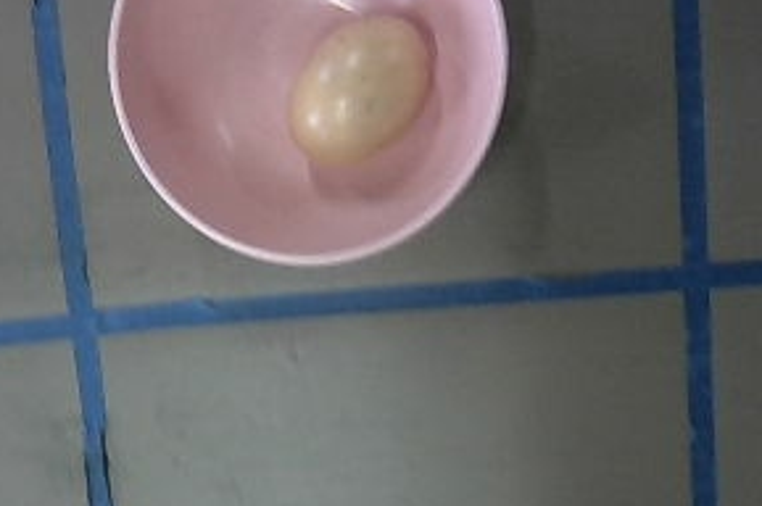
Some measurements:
> How much jaw opening does the small tan-brown oval egg require? (Unit: inches)
2.3 in
> Guess how far the small tan-brown oval egg is from the lens. (Unit: inches)
16.7 in
